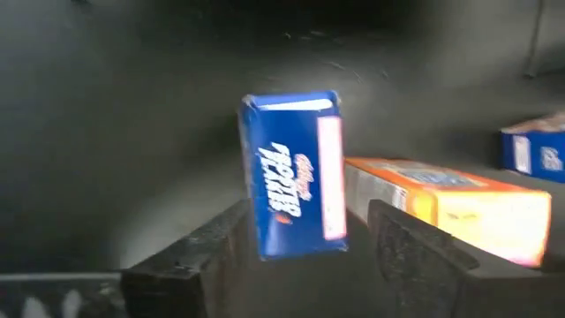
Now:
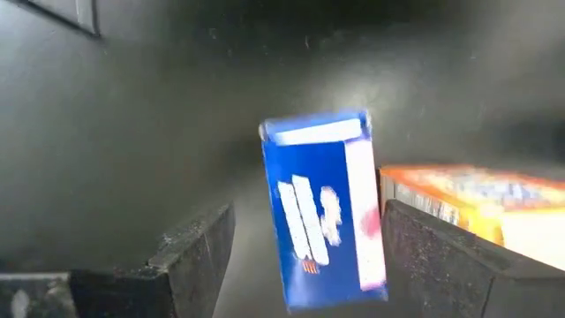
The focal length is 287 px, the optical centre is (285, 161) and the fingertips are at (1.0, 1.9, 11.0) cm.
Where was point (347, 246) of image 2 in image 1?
[315, 202]
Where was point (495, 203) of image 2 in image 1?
[435, 185]
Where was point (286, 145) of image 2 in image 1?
[269, 110]
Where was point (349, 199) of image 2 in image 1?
[318, 163]
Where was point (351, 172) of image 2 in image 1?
[321, 143]
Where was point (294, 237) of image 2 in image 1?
[272, 192]
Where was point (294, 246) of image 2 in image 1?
[271, 200]
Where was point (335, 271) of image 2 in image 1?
[305, 224]
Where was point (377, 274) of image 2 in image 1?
[338, 227]
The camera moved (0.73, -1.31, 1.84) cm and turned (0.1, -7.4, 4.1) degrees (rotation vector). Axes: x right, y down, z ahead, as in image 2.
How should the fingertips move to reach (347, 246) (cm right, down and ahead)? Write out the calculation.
Same point in image 1: (315, 202)
Lens distortion: small
Corrected for the turn = (315, 202) rotated by (-0.1, 7.4, -4.1) degrees = (356, 200)
Parallax in y = 200 - 246 = -46 px
Pixels from centre = 200 - 161 = 39 px
Depth = (focal length * move down - pixels from centre * move ahead) / parallax = (287 * (-1.31) - 39 * 1.84) / (-46) = (-375.97 - 71.76) / (-46) = -447.73 / (-46) = 9.7 cm
Right of the camera = (x - centre x) * depth / focal length = (347 - 285) * 9.7 / 287 = 2.1 cm
Down from the camera = (y - centre y) * depth / focal length = (246 - 161) * 9.7 / 287 = 2.9 cm
From the fingertips = (right, down, depth) - fingertips = (2.1, 2.9, 9.7) - (1.0, 1.9, 11.0) = (1.1, 1.0, -1.3) cm
Between the fingers? yes
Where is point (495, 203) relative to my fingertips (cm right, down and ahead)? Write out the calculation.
Same point in image 1: (435, 185)
Lens distortion: small
Corrected for the turn = (435, 185) rotated by (-0.1, 7.4, -4.1) degrees = (487, 174)
Parallax in y = 174 - 203 = -29 px
Pixels from centre = 174 - 161 = 13 px
Depth = (focal length * move down - pixels from centre * move ahead) / parallax = (287 * (-1.31) - 13 * 1.84) / (-29) = (-375.97 - 23.92) / (-29) = -399.89 / (-29) = 13.8 cm
Right of the camera ≈ 10.3 cm
Down from the camera ≈ 2.0 cm
From the fingertips = (right, down, depth) - fingertips = (10.3, 2.0, 13.8) - (1.0, 1.9, 11.0) = (9.3, 0.1, 2.8) cm
Between the fingers? no
